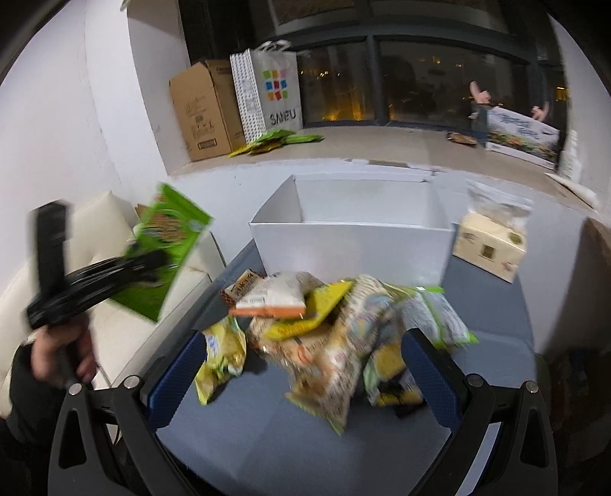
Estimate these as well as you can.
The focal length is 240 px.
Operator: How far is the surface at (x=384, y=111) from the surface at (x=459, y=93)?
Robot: approx. 35.4 centimeters
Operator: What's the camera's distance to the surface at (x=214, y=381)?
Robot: approx. 26.1 centimeters
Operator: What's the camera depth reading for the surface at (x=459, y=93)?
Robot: approx. 58.2 centimeters
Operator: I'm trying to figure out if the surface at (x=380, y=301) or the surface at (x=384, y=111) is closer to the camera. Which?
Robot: the surface at (x=380, y=301)
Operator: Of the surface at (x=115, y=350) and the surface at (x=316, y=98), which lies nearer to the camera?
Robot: the surface at (x=115, y=350)
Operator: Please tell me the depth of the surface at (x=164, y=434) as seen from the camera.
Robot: approx. 21.3 centimeters
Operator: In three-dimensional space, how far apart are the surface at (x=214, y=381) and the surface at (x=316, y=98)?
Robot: approx. 112.7 centimeters
